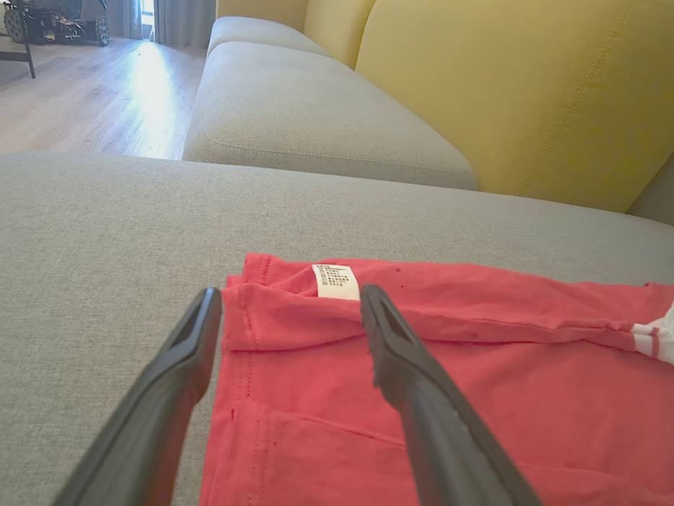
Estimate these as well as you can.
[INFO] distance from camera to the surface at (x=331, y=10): 189.1 cm.
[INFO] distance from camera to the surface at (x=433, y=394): 7.1 cm.
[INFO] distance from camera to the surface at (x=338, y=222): 33.6 cm.
